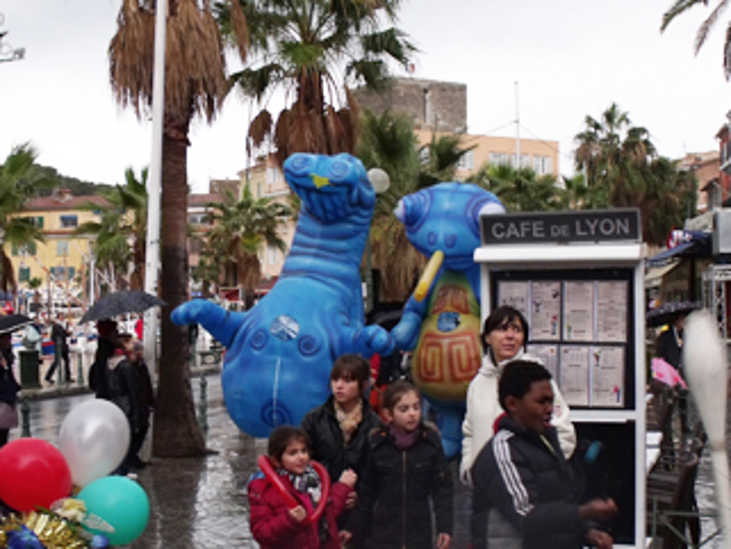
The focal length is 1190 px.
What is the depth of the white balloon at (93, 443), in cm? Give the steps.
Opposite edges: (77, 403), (110, 474)
Real size ≈ 31.2 cm
Size in the image = √((110 − 77)² + (474 − 403)²) = 78 px
Depth = focal length × real size / size in the image = 1190 × 31.2 / 78 = 476.0 cm
